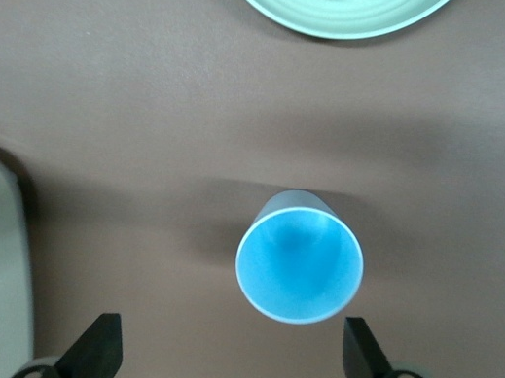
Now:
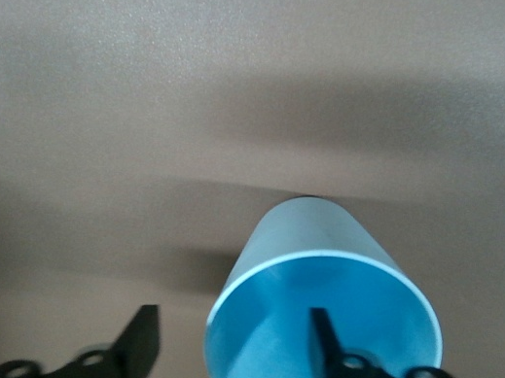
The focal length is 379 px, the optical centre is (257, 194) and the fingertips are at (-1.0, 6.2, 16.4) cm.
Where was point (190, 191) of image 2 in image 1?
[219, 186]
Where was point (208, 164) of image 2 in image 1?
[232, 169]
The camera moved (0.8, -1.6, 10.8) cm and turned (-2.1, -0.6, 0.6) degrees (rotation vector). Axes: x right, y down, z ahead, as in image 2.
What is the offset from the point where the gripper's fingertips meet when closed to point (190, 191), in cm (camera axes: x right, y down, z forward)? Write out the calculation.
Match in image 1: (219, 186)
Lens distortion: small
Corrected for the turn = (219, 186) rotated by (2.1, 0.6, -0.6) degrees = (223, 172)
Shift in x = 223 − 190 = 33 px
Pixels from centre = 223 − 257 = -34 px
Depth = (focal length × move right − pixels from centre × move ahead) ÷ shift = (379 × 0.8 − (-34) × 10.8) ÷ 33 = (303.2 − (-367.2)) ÷ 33 = 670.4 ÷ 33 = 20.3 cm
Right of the camera = (x − centre x) × depth ÷ focal length = (190 − 257) × 20.3 ÷ 379 = -3.6 cm
Down from the camera = (y − centre y) × depth ÷ focal length = (191 − 194) × 20.3 ÷ 379 = -0.2 cm
Offset = (right, down, depth) − fingertips = (-3.6, -0.2, 20.3) − (-1.0, 6.2, 16.4) = (-2.6, -6.4, 3.9) cm
Between the fingers? no
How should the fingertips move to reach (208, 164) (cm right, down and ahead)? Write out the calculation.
Match in image 1: (232, 169)
Lens distortion: small
Corrected for the turn = (232, 169) rotated by (2.1, 0.6, -0.6) degrees = (236, 155)
Shift in x = 236 − 208 = 28 px
Pixels from centre = 236 − 257 = -21 px
Depth = (focal length × move right − pixels from centre × move ahead) ÷ shift = (379 × 0.8 − (-21) × 10.8) ÷ 28 = (303.2 − (-226.8)) ÷ 28 = 530 ÷ 28 = 18.9 cm
Right of the camera = (x − centre x) × depth ÷ focal length = (208 − 257) × 18.9 ÷ 379 = -2.4 cm
Down from the camera = (y − centre y) × depth ÷ focal length = (164 − 194) × 18.9 ÷ 379 = -1.5 cm
Offset = (right, down, depth) − fingertips = (-2.4, -1.5, 18.9) − (-1.0, 6.2, 16.4) = (-1.4, -7.7, 2.5) cm
Between the fingers? no
